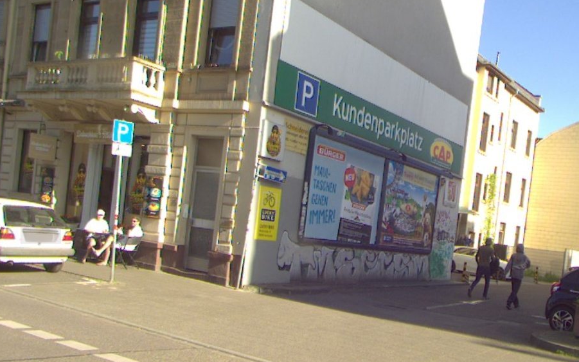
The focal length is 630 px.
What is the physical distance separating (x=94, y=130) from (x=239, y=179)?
508 centimetres

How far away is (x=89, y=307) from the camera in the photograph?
10.9 metres

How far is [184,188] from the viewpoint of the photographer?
1615 centimetres

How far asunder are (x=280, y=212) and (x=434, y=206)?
8386 mm

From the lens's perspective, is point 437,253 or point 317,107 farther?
point 437,253

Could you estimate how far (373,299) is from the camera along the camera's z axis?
1605 cm

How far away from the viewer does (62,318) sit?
31.3 ft

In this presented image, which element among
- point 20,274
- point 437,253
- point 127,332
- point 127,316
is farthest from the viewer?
point 437,253

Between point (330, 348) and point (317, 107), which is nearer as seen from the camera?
point (330, 348)

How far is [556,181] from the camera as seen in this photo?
4459 centimetres

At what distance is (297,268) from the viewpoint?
53.1ft

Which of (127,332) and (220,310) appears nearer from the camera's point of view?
(127,332)

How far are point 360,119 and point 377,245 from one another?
12.2 ft

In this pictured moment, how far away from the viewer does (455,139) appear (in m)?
23.1

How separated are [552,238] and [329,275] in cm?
3239

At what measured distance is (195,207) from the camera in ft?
53.0

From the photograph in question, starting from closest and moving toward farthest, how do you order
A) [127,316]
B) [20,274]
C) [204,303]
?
[127,316]
[204,303]
[20,274]

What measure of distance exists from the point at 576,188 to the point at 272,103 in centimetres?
3534

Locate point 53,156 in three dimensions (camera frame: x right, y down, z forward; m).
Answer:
(-6.55, -0.60, 19.15)

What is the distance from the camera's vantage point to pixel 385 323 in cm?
1181

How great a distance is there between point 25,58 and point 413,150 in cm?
1220

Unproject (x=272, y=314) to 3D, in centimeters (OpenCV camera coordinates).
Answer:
(-31, 234, 1160)

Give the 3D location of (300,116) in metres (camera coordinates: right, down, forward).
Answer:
(0.31, -1.49, 15.88)
